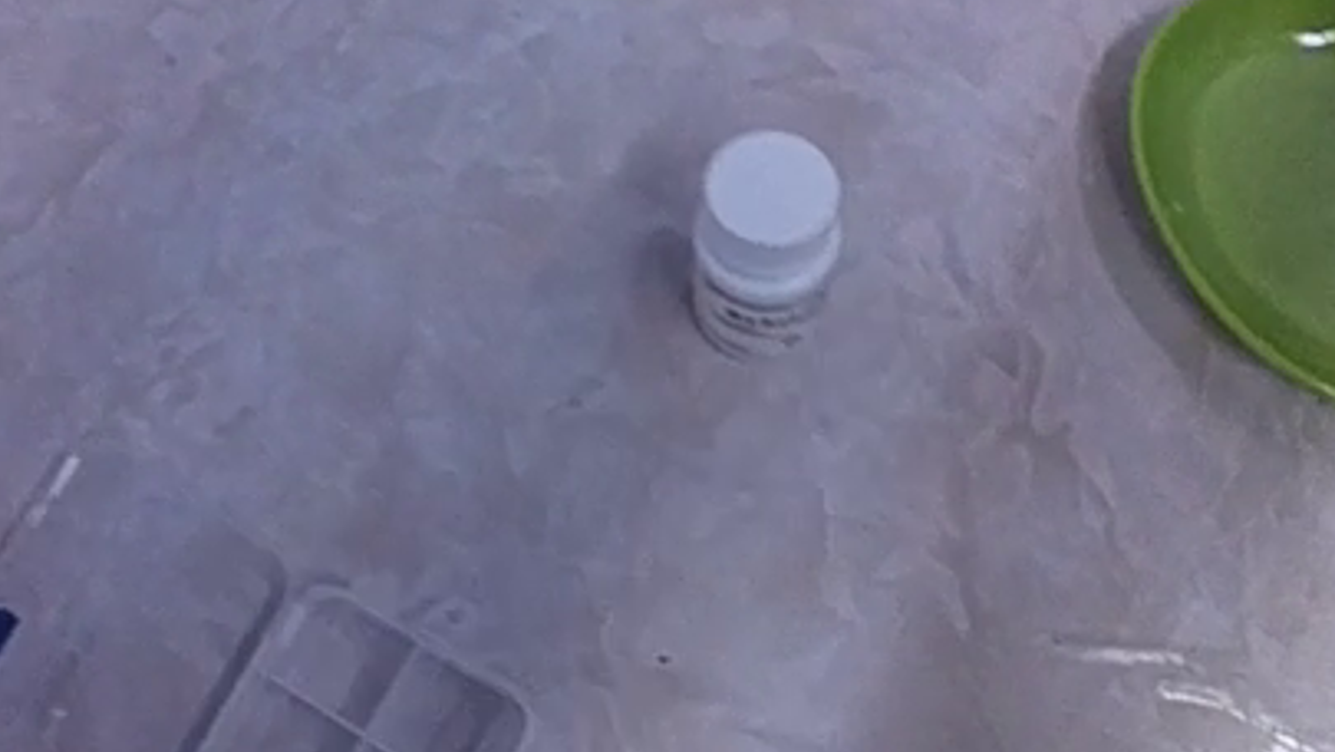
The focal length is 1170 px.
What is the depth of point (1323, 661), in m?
0.26
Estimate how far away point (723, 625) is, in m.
0.27
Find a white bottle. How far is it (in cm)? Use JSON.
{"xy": [769, 192], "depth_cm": 24.5}
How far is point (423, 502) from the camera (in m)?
0.28
